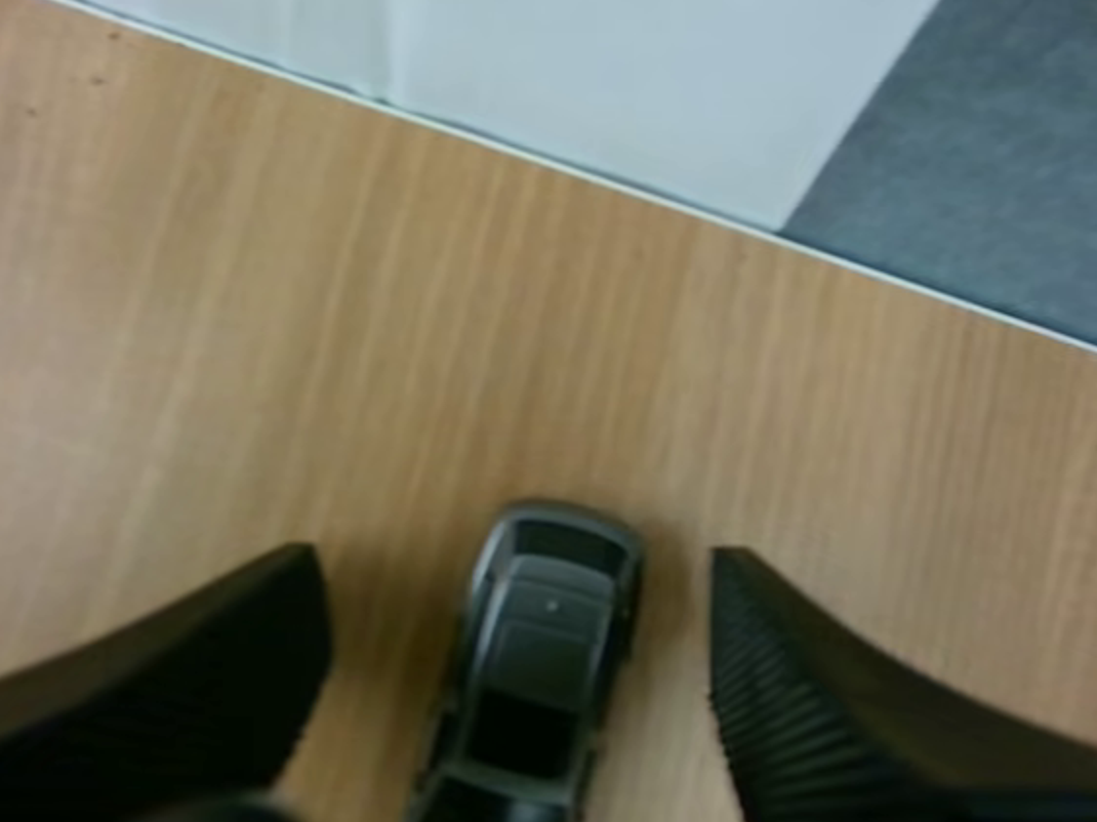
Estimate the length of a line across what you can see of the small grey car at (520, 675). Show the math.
Real size ≈ 2.3 cm
Endpoints: (455, 658), (608, 699)
Size in pixels = √((608 - 455)² + (699 - 658)²) = 158 px
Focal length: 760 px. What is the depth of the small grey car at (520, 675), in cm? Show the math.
Depth = focal length · real size / size in pixels = 760 · 2.3 / 158 = 11.1 cm
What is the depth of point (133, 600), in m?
0.118
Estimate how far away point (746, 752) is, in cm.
9.6
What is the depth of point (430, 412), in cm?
12.9
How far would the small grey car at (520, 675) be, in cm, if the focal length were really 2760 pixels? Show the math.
Depth = focal length · real size / size in pixels = 2760 · 2.3 / 158 = 40.2 cm
